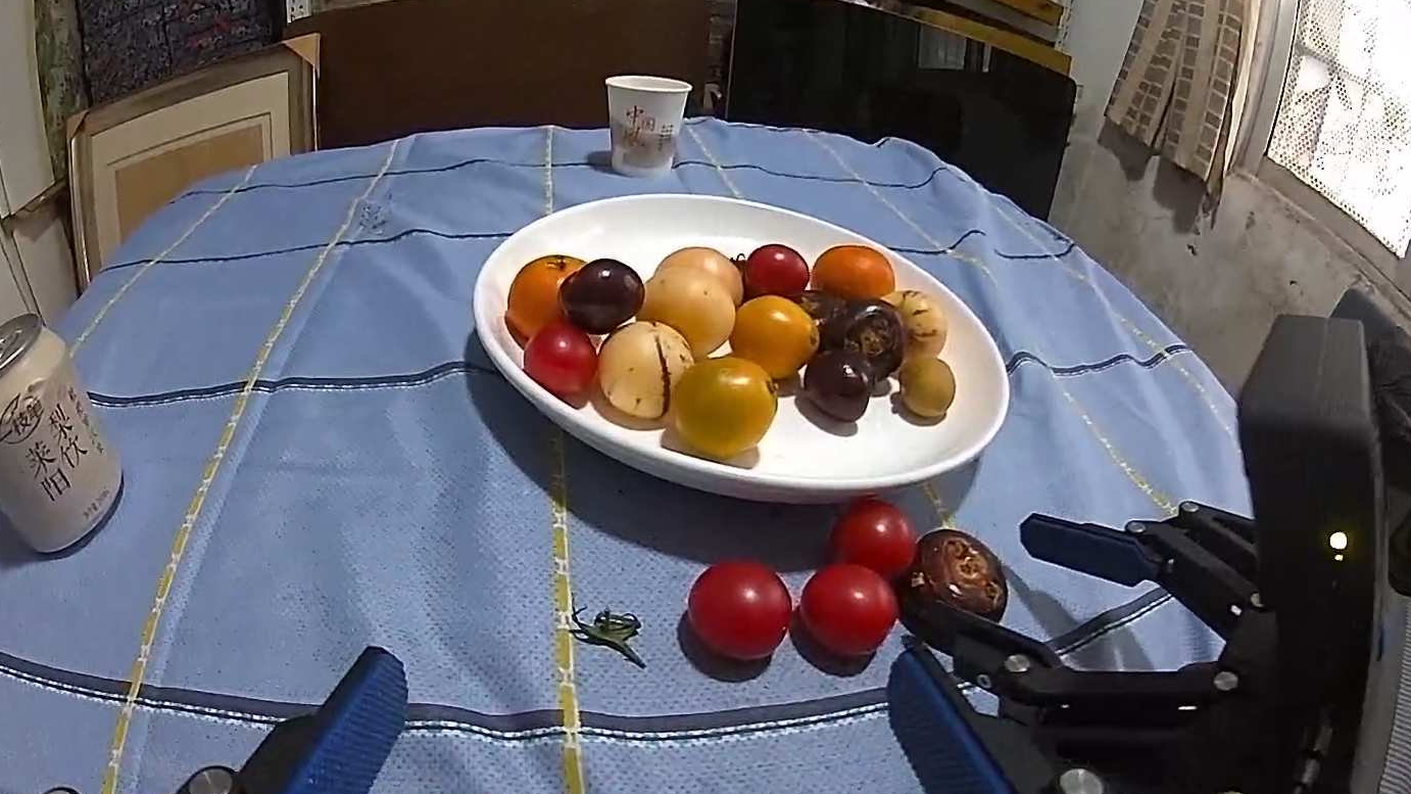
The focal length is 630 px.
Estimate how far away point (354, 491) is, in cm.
22.7
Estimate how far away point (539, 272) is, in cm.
26.0
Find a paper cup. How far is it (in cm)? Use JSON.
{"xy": [645, 108], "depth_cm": 45.0}
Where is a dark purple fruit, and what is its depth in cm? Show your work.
Location: (600, 292)
Opposite edges: (570, 318), (635, 272)
Size in pixels = √((635 - 570)² + (318 - 272)²) = 80 px
Actual size ≈ 3.1 cm
Depth = focal length · actual size / size in pixels = 630 · 3.1 / 80 = 24.4 cm
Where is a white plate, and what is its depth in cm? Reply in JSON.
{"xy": [623, 223], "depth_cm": 35.3}
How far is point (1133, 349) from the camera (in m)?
0.373
